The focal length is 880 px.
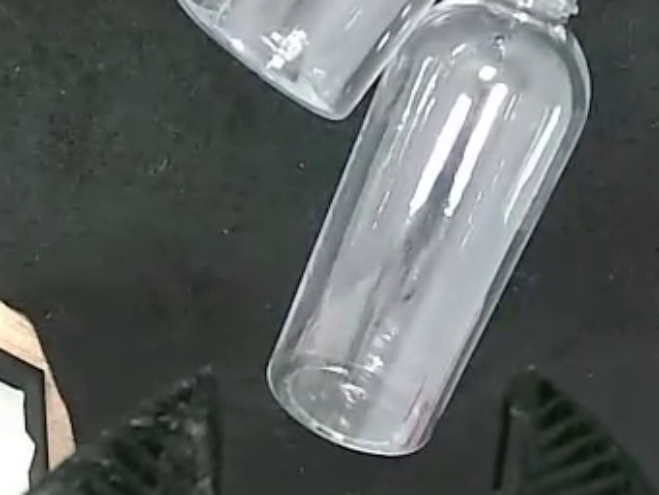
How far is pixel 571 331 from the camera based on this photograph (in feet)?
0.744

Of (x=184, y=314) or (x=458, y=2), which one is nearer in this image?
(x=458, y=2)

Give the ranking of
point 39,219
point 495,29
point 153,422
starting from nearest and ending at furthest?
point 153,422 < point 495,29 < point 39,219

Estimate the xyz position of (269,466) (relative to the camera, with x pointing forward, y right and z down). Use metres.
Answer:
(0.235, -0.016, 0.060)

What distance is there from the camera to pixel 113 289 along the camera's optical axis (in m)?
0.211

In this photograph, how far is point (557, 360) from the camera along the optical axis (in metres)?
0.230

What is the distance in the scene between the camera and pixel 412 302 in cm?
18.3

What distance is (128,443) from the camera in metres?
0.112

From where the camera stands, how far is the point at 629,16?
200 mm

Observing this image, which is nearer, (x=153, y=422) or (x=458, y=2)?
(x=153, y=422)

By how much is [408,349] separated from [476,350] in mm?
46

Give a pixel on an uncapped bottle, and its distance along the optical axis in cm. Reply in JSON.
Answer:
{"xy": [429, 252], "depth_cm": 18.0}

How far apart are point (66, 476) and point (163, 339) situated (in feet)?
0.369

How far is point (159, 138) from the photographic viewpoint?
19.9cm

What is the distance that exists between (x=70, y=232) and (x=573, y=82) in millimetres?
116

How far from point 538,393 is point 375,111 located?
74 millimetres

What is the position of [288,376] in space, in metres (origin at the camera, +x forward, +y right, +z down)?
(0.191, -0.009, 0.028)

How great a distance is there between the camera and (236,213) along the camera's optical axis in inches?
8.18
